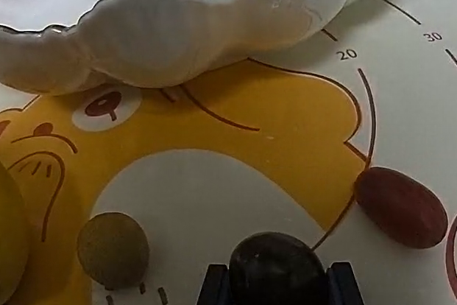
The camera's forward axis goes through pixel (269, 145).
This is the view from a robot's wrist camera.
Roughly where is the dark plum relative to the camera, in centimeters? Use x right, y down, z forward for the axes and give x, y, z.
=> 0.0, 3.1, 10.9
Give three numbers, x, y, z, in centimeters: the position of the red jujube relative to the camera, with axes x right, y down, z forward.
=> 3.8, 1.5, 13.2
